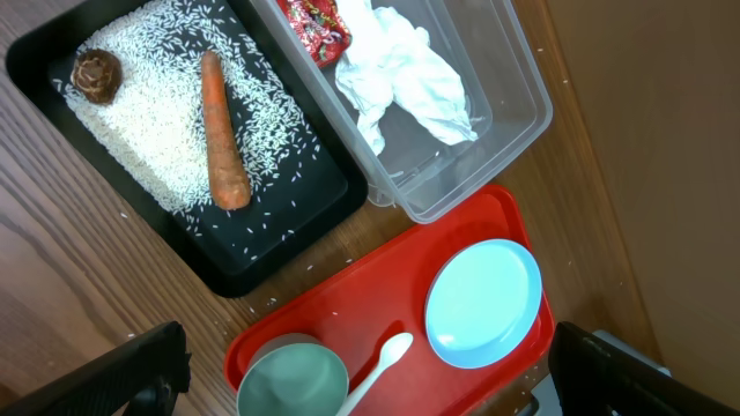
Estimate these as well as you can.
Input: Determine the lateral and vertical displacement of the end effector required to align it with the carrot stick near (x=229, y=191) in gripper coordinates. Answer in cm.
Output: Left 13.0 centimetres, then down 6.4 centimetres.
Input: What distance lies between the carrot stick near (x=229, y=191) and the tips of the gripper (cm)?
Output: 28.4 centimetres.
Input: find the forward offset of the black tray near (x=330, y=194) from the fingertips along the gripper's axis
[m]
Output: 0.309 metres.
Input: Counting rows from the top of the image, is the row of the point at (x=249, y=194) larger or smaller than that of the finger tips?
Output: Smaller.
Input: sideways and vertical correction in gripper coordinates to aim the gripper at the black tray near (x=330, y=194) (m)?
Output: Left 0.046 metres, then down 0.096 metres.
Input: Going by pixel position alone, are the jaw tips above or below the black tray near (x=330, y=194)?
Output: Below.
